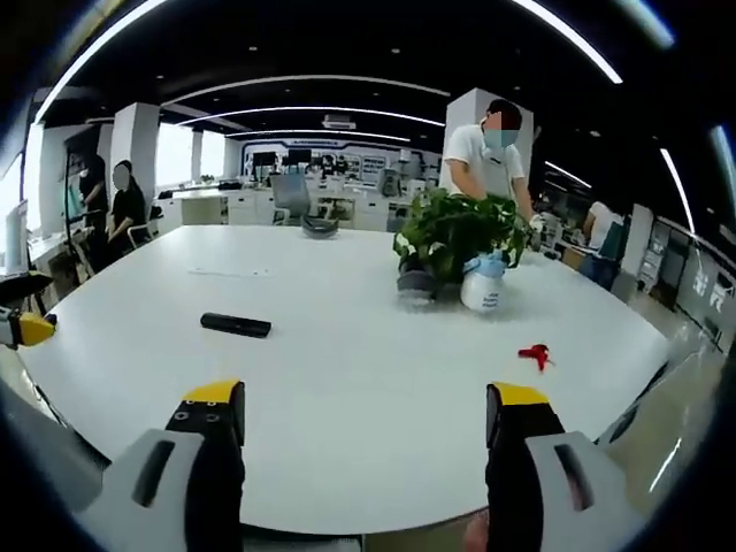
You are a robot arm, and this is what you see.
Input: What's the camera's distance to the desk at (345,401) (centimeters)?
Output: It's 30.3 cm away.
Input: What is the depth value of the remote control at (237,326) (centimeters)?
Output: Roughly 40.0 cm.
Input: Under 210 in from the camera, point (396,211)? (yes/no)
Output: yes
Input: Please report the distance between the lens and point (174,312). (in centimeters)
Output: Roughly 41.1 cm from the viewpoint.
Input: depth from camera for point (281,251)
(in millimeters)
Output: Maybe 814 mm.
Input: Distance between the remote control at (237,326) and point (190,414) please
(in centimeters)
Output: That's roughly 38.0 cm.
